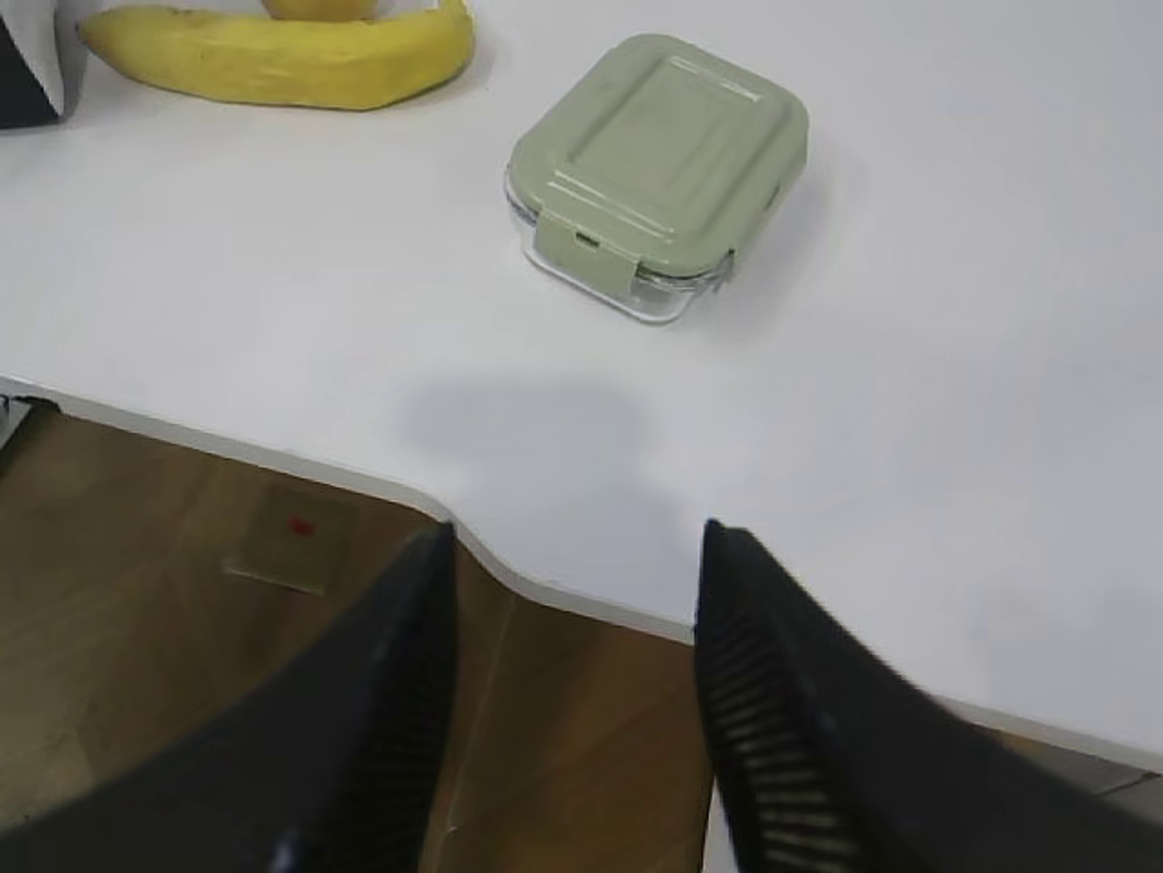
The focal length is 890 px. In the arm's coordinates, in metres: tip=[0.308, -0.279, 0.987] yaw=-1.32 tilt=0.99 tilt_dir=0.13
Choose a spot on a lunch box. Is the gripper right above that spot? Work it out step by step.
Lunch box: pixel (658, 166)
Spot straight below the gripper: (456, 809)
Gap right in the picture ≈ 0.067 m
Gap up in the picture ≈ 0.246 m
Picture right, in the arm's axes = (cos(yaw), sin(yaw)) = (cos(-1.32), sin(-1.32)) = (0.248, -0.969)
Picture up, in the arm's axes = (-sin(yaw), cos(yaw)) = (0.969, 0.248)
Move = gap right · picture right + gap up · picture up = 0.067 · (0.248, -0.969) + 0.246 · (0.969, 0.248) = (0.255, -0.004) m
New position = tip + move = (0.308, -0.279) + (0.255, -0.004) = (0.563, -0.283) m
Distance to move = √(0.255² + (-0.004)²) = 0.255 m
Lined up (within 0.02 m)? 0.255 ≥ 0.02, so no
